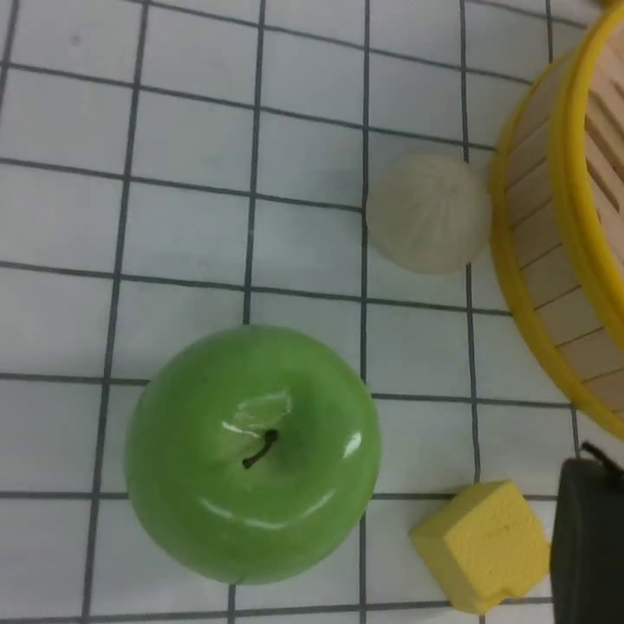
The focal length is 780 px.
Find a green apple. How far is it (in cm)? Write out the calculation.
Pixel: (253, 451)
Edge pixels: (161, 546), (344, 363)
Apparent span = √((344 - 161)² + (546 - 363)²) = 259 px
Actual span ≈ 7.5 cm
Depth = focal length · actual span / apparent span = 780 · 7.5 / 259 = 22.6 cm
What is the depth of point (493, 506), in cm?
27.6
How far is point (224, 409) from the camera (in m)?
0.220
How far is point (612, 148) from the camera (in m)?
0.347
